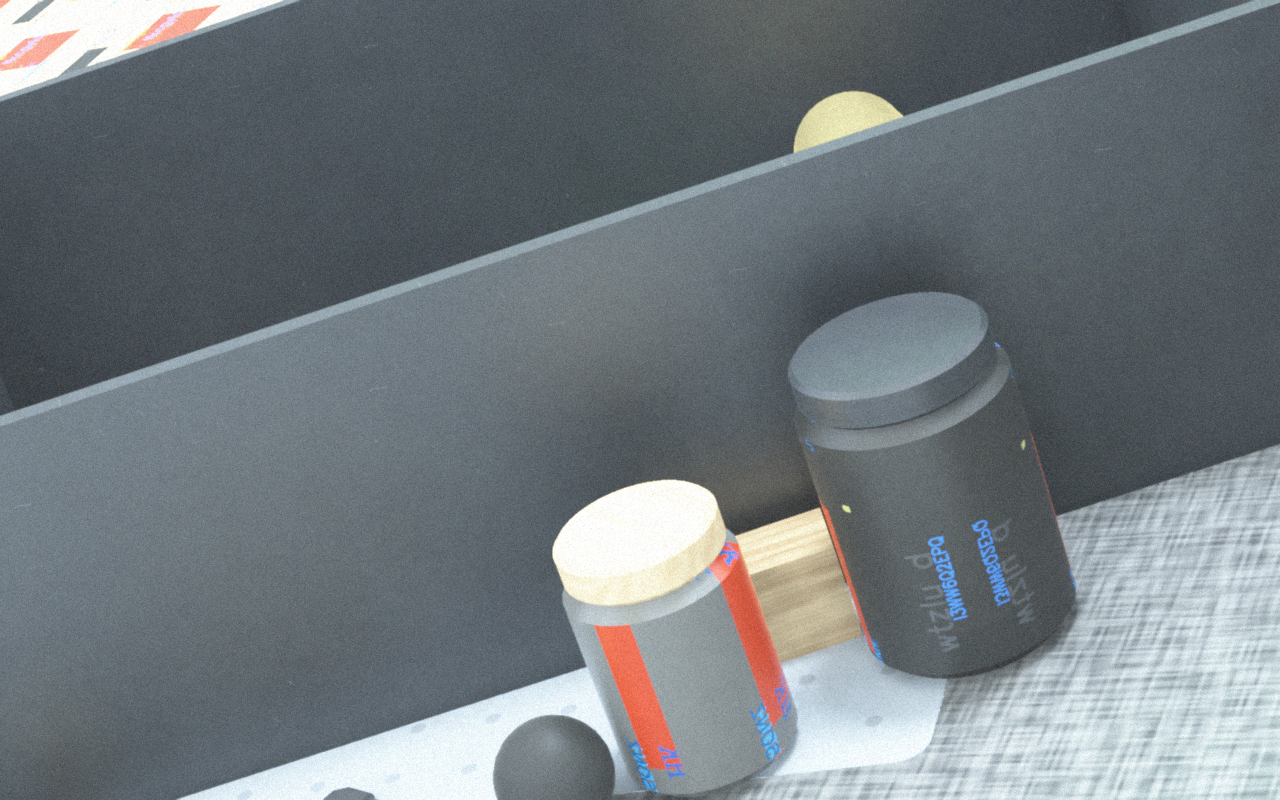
real distance the jar at [674, 639] to the spot at [217, 725] (centimeters) = 22.3
the jar at [674, 639] camera range (centimeters) = 103.3
measured depth of the spot at [868, 406] (centimeters) = 103.3
the spot at [204, 773] / the spot at [868, 406] distance (centimeters) = 31.6
viewer distance to the spot at [869, 270] (centimeters) = 111.1
the spot at [396, 450] depth (centimeters) = 112.5
depth of the spot at [829, 282] (centimeters) = 111.2
the spot at [204, 773] distance from viewpoint (centimeters) = 117.6
